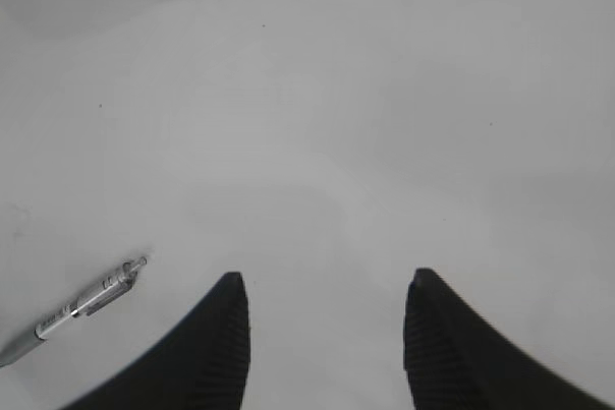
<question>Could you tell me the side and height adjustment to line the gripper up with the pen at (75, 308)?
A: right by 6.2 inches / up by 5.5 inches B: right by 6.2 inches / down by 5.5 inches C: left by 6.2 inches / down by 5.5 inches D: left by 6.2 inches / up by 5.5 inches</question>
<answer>C</answer>
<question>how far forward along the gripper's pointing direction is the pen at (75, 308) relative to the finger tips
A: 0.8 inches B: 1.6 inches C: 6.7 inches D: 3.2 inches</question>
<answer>C</answer>
